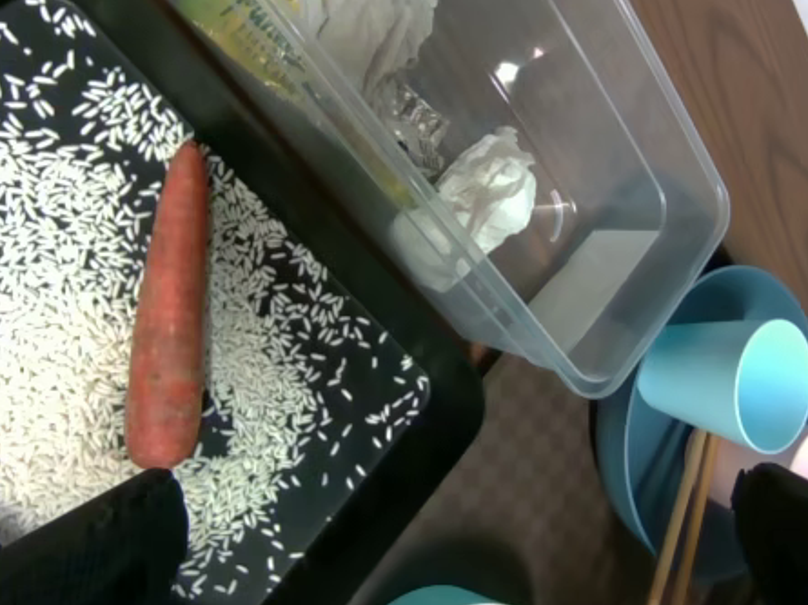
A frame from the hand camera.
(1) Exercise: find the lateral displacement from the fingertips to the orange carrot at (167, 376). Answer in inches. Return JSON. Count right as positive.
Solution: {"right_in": -4.4}
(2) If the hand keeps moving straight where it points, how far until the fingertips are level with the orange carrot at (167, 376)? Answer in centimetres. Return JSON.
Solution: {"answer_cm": 11.7}
